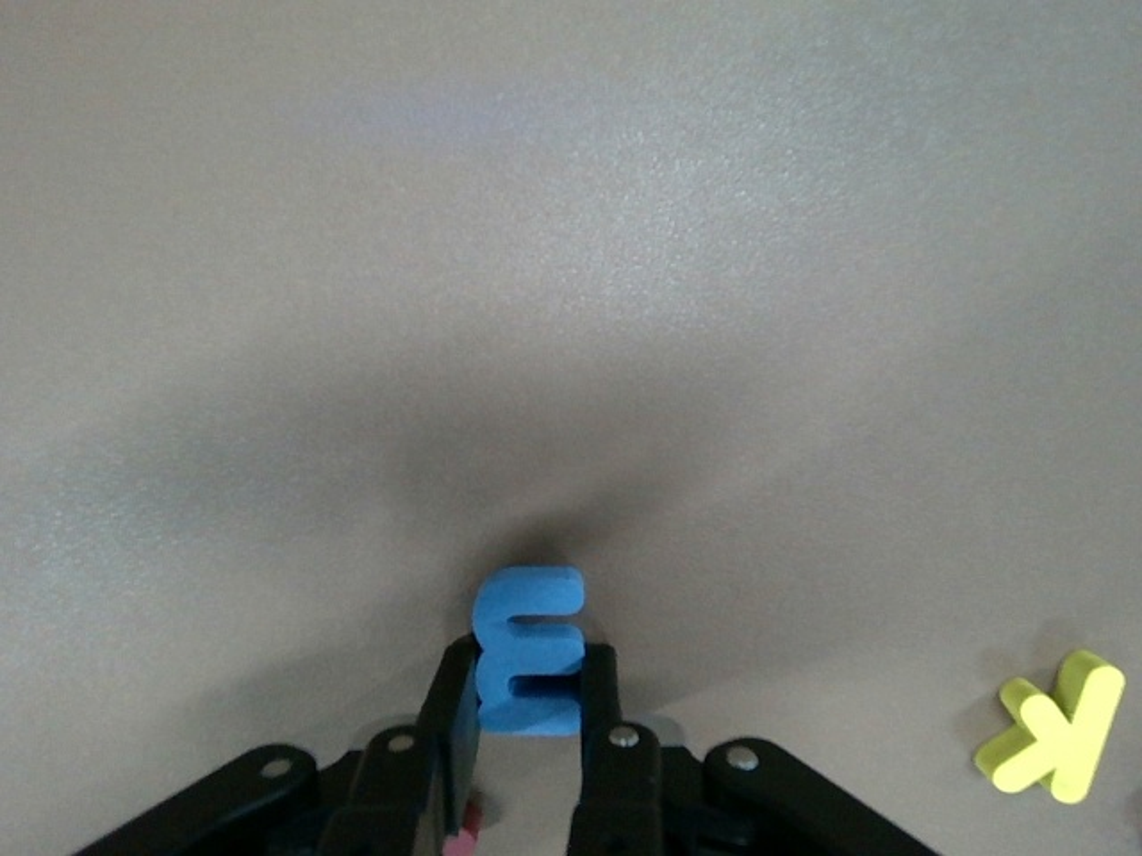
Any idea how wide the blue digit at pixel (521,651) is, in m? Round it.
0.02 m
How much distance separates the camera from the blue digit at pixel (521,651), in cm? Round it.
14 cm
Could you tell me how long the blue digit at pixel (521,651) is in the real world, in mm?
36 mm
